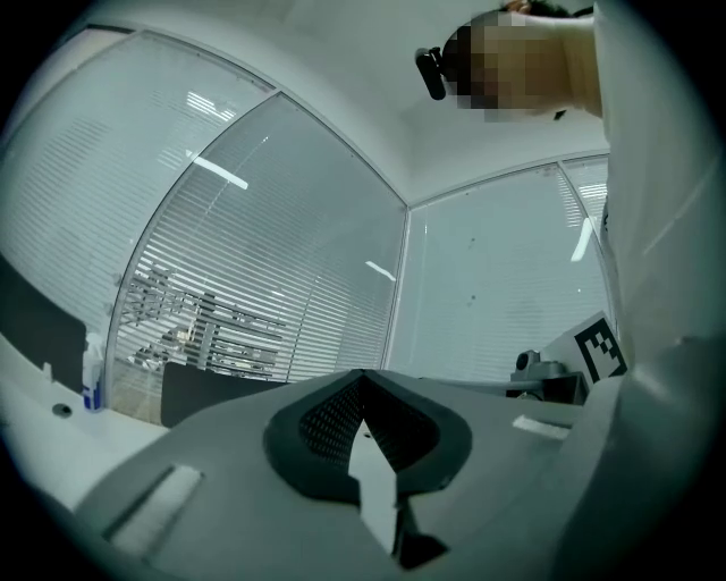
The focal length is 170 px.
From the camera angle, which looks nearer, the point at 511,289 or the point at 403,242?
the point at 511,289

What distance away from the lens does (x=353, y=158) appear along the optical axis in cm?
101.9

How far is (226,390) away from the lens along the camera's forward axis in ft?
1.431

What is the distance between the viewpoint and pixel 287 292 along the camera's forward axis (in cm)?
68.1

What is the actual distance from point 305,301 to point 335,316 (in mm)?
175

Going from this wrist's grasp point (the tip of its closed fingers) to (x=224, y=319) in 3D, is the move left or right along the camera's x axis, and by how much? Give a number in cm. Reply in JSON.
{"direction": "left", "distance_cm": 50.2}

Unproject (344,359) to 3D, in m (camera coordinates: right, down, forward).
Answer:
(-0.103, 0.385, 0.856)

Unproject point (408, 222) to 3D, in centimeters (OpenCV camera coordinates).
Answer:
(38.2, -53.7, 137.5)

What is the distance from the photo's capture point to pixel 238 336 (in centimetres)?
52.9

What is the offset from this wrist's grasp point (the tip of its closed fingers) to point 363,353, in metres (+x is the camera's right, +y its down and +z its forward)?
(-0.009, 0.339, 0.846)

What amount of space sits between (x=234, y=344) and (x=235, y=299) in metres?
0.165

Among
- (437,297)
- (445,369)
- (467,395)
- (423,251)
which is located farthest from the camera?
(423,251)

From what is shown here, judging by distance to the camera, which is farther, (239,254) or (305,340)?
(305,340)

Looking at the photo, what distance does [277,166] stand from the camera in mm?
658

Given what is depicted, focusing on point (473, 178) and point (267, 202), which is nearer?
point (267, 202)

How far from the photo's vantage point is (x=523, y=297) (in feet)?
2.134

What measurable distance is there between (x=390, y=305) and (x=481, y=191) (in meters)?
1.063

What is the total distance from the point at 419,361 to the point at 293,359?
2.259 feet

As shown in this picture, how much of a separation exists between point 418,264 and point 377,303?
41.5 centimetres

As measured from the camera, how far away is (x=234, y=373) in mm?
481

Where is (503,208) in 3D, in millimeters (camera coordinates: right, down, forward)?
(874, -491, 844)

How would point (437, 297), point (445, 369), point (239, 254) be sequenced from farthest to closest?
1. point (437, 297)
2. point (445, 369)
3. point (239, 254)

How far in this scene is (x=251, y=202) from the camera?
585mm

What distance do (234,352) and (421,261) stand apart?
1.174m

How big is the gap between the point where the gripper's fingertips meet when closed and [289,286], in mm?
666

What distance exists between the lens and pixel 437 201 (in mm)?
1250

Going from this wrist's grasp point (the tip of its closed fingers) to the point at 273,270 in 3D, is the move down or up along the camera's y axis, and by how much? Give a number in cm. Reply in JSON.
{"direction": "up", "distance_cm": 11.7}
